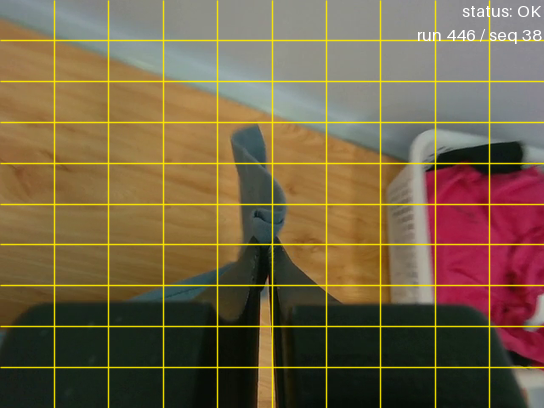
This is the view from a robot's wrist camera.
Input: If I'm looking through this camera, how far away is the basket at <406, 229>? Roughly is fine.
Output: ~15 inches
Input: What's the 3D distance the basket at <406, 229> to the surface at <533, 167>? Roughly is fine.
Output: ~7 inches
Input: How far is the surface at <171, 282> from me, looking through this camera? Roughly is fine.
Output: ~14 inches
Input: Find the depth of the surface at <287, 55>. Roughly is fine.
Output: ~14 inches
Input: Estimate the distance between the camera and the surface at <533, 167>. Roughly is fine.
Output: ~16 inches
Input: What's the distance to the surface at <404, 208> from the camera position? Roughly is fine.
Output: ~15 inches
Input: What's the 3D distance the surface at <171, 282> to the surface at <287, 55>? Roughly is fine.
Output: ~11 inches
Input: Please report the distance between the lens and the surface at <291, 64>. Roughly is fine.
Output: ~14 inches
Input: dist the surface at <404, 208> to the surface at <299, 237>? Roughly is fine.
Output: ~5 inches
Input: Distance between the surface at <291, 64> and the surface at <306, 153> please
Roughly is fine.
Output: ~4 inches
